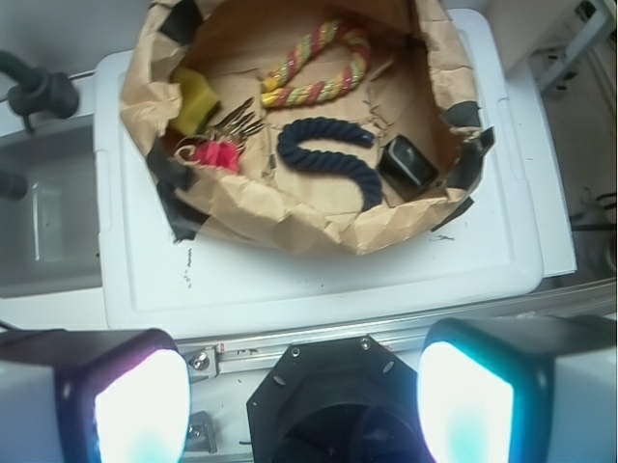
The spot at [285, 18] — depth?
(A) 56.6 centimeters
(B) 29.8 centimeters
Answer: B
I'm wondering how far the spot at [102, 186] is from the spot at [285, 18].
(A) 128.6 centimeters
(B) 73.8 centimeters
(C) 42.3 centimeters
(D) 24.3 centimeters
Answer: D
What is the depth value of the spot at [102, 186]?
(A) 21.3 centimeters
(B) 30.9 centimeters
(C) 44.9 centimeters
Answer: B
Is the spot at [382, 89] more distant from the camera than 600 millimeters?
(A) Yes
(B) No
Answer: B
